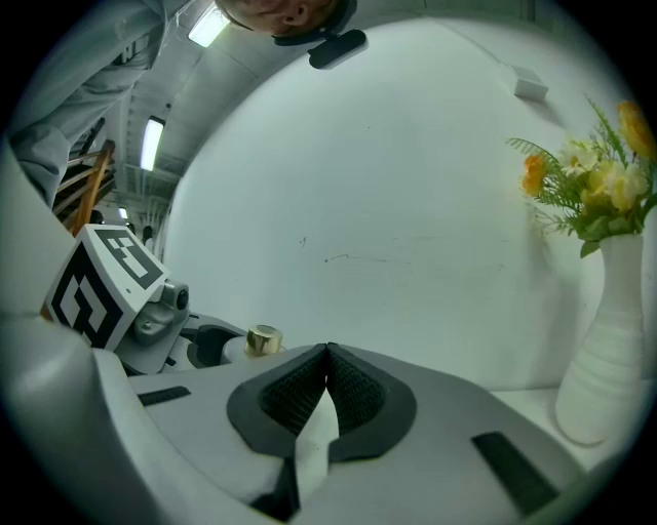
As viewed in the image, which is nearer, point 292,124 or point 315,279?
point 315,279

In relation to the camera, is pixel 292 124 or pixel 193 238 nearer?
pixel 292 124

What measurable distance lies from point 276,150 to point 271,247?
0.999 feet

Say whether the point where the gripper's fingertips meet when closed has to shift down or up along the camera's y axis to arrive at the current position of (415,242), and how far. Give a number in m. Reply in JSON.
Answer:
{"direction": "up", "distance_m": 0.082}

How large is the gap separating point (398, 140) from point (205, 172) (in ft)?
3.744

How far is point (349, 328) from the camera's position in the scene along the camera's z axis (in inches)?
9.33

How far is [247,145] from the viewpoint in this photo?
0.500m

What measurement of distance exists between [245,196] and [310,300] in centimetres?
39.8

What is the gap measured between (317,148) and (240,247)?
0.338 meters

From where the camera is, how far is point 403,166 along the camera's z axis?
0.218 meters

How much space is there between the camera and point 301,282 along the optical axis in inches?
11.53

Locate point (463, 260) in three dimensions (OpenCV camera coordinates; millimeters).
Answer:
(179, -2, 170)

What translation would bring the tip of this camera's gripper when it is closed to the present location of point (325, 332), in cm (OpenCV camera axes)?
(0.1, 6.9, 14.9)

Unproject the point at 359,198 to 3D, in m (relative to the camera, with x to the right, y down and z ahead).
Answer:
(0.052, -0.110, 0.252)

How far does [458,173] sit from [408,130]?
126 millimetres

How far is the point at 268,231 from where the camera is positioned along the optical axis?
14.17 inches

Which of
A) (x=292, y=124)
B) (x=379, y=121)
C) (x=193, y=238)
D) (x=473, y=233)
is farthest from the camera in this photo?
(x=193, y=238)

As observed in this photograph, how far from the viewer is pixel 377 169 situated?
241 mm

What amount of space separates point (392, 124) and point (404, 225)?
21.4 centimetres

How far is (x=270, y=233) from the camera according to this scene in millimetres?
355

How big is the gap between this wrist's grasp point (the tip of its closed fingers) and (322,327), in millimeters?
165

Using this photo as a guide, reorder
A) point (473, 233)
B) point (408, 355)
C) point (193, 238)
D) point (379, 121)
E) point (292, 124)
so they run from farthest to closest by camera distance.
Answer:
point (193, 238) → point (292, 124) → point (379, 121) → point (408, 355) → point (473, 233)

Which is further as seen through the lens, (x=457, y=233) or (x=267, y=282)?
(x=267, y=282)

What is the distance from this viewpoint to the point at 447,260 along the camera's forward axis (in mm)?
181

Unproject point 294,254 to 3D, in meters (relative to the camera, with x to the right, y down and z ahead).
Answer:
(-0.072, -0.016, 0.309)

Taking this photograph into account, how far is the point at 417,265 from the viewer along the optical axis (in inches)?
7.88

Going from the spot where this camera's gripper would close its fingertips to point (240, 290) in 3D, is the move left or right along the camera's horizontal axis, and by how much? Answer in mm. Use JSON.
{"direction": "left", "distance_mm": 239}
